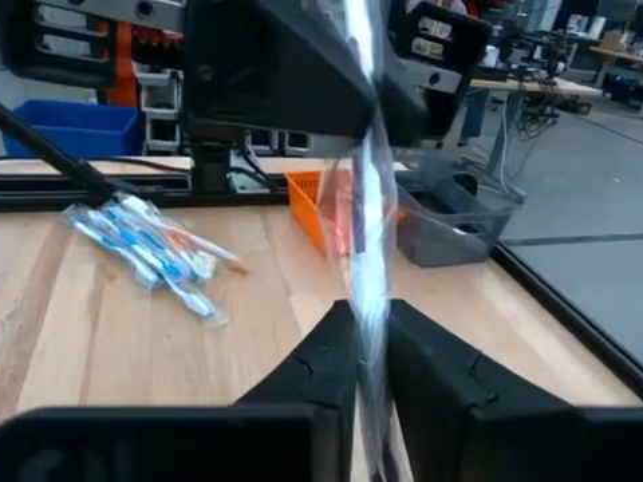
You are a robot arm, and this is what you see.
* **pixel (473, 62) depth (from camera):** 20.1 cm.
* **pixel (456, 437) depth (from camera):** 6.1 cm.
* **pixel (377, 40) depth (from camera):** 12.3 cm.
